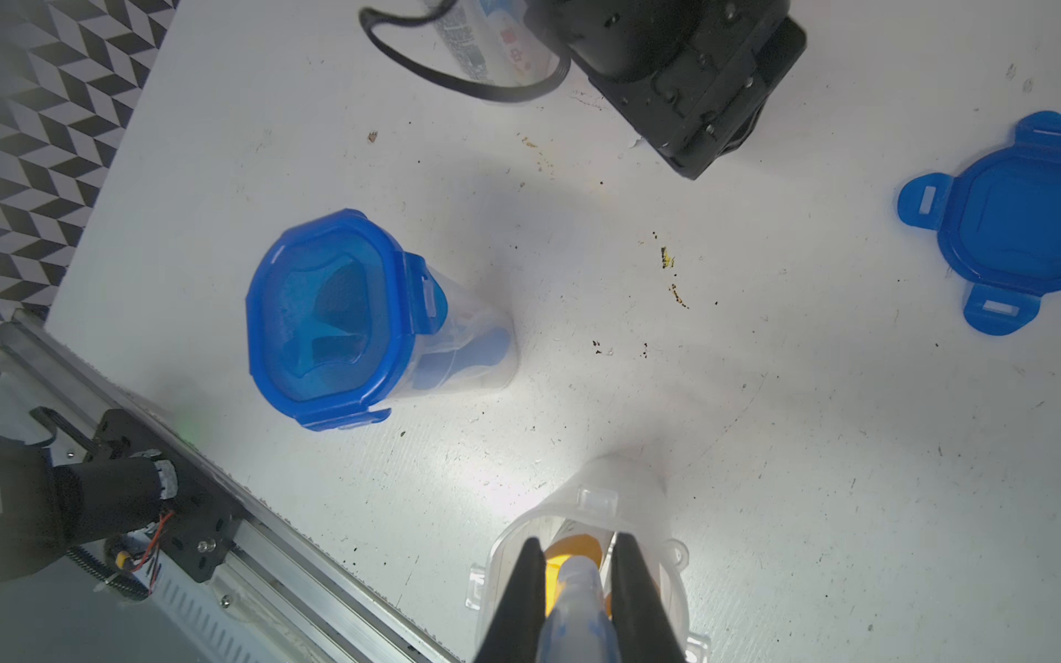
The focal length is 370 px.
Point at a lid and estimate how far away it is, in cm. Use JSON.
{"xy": [344, 298], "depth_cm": 15.8}
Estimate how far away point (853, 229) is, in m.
0.25
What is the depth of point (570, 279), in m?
0.28
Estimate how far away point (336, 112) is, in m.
0.35
